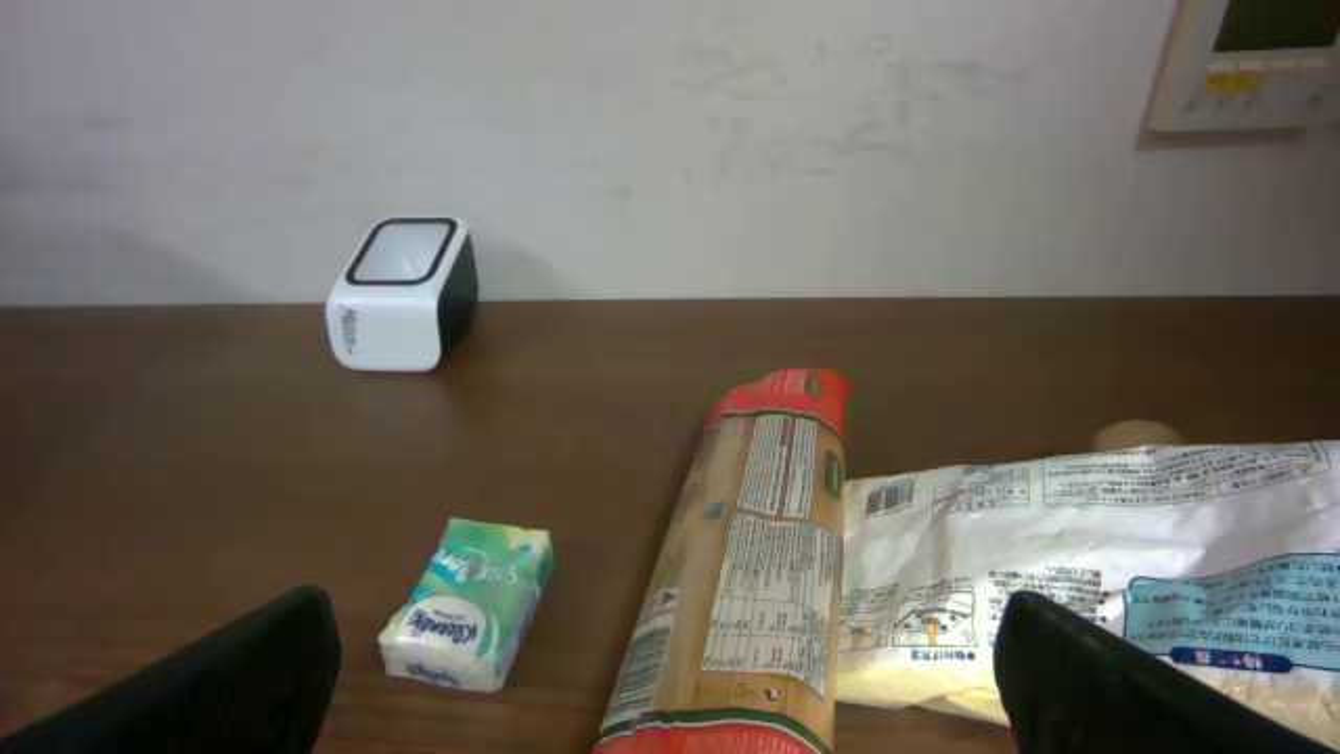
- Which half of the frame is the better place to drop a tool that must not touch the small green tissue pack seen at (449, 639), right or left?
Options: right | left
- right
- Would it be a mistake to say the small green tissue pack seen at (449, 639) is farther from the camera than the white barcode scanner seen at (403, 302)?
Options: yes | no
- yes
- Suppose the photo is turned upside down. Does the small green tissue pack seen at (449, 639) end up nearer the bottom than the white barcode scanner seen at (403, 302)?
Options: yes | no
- no
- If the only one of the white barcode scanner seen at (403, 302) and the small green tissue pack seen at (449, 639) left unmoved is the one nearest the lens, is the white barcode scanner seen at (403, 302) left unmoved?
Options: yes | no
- no
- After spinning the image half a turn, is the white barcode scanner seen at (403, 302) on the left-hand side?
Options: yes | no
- no
